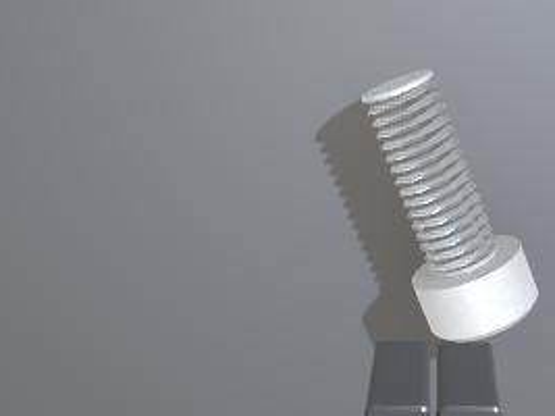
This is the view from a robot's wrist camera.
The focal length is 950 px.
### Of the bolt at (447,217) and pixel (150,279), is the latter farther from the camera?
yes

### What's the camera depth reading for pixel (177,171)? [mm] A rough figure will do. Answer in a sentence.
Pixel (177,171) sits about 269 mm away.

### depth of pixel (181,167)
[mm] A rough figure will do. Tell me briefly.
Estimated at 268 mm.

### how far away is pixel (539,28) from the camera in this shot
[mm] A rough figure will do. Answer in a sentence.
I'd say 244 mm.

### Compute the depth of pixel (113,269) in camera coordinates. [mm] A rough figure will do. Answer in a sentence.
Pixel (113,269) sits about 280 mm away.

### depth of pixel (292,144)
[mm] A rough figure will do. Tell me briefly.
Around 262 mm.

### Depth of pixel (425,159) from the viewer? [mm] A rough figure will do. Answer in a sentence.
It's about 235 mm away.

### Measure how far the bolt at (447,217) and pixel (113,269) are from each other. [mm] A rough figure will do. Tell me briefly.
Estimated: 100 mm.

